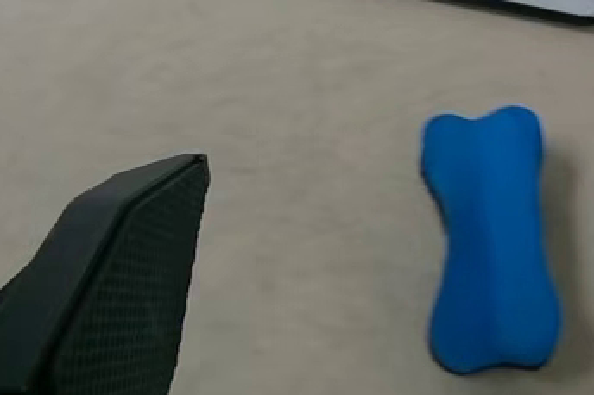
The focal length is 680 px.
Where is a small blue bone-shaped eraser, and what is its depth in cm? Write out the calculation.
Pixel: (491, 237)
Endpoints: (486, 115), (497, 368)
Apparent size = √((497 − 486)² + (368 − 115)²) = 253 px
True size ≈ 6.8 cm
Distance = focal length × true size ÷ apparent size = 680 × 6.8 ÷ 253 = 18.3 cm
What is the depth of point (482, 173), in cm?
18.4
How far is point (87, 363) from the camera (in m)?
0.062
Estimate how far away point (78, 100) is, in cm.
22.5
